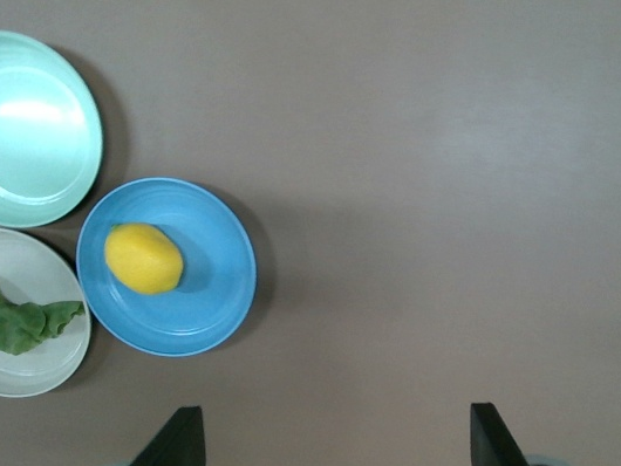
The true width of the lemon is 0.084 metres.
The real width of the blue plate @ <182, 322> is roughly 0.190 metres.
